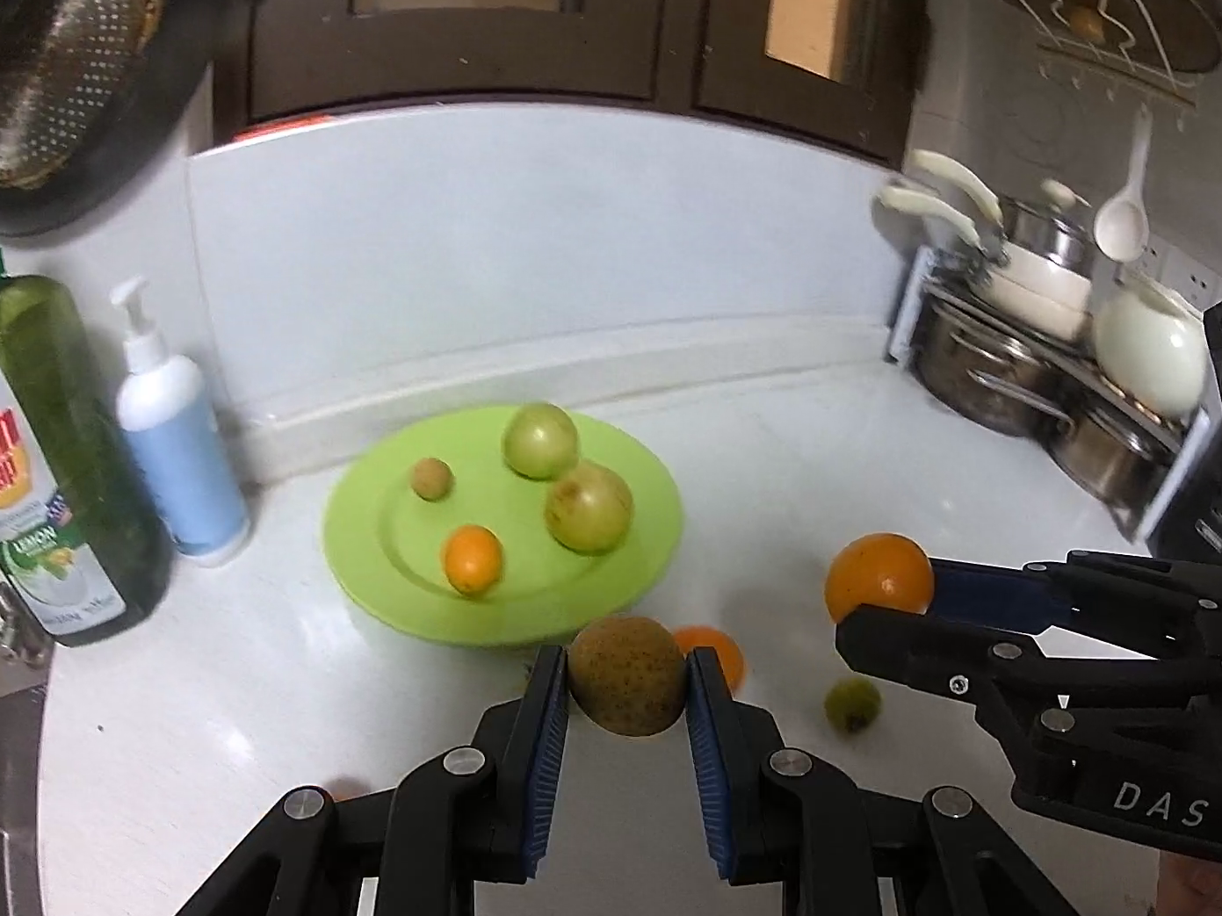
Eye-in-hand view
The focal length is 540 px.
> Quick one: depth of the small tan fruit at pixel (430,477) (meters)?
0.324m, roughly.
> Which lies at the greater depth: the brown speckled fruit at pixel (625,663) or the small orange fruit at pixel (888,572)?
The small orange fruit, it's more distant.
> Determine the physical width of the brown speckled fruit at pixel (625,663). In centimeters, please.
The brown speckled fruit at pixel (625,663): about 2.4cm.
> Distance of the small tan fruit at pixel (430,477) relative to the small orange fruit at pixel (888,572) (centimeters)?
I'd say 27.7cm.
